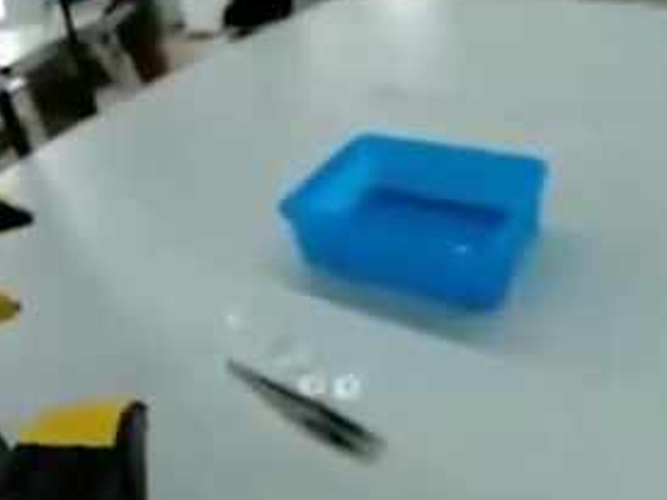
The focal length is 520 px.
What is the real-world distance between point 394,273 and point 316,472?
148 millimetres

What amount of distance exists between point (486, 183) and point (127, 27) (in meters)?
2.468

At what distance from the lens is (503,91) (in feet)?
1.914

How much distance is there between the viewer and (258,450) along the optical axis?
0.920ft

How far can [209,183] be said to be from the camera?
534 millimetres

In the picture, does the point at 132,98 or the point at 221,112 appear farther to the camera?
the point at 132,98

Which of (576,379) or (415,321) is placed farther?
(415,321)

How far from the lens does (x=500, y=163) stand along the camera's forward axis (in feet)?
1.230

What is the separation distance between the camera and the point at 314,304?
36.6 centimetres

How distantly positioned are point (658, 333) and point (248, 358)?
263mm

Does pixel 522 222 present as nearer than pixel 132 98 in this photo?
Yes

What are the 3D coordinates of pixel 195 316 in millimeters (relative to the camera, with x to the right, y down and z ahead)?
(-104, 52, 377)

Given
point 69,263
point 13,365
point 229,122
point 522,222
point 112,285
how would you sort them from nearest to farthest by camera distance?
point 522,222
point 13,365
point 112,285
point 69,263
point 229,122

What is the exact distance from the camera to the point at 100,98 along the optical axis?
6.935 feet

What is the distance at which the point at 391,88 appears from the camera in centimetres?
64.7

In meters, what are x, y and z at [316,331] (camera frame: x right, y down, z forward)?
(-0.012, 0.055, 0.345)

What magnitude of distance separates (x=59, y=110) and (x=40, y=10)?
2025 mm

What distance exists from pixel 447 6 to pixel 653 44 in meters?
0.465

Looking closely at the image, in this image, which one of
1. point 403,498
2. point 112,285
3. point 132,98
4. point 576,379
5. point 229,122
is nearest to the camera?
point 403,498

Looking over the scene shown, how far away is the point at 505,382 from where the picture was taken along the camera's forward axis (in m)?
0.281

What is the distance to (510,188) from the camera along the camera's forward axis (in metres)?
0.381

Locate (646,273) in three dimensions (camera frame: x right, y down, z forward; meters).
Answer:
(0.216, 0.024, 0.314)

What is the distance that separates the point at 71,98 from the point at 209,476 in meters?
2.437
